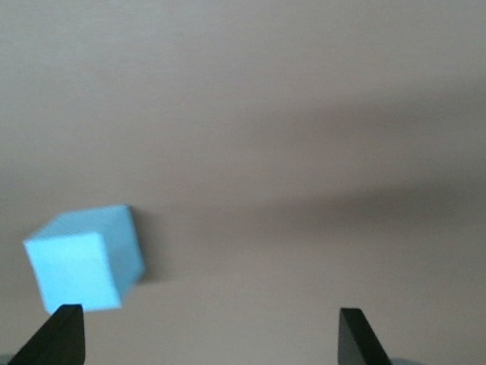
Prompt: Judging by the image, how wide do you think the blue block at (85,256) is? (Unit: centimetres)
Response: It's about 8.2 cm across.

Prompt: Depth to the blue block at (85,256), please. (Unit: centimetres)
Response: Roughly 31.5 cm.

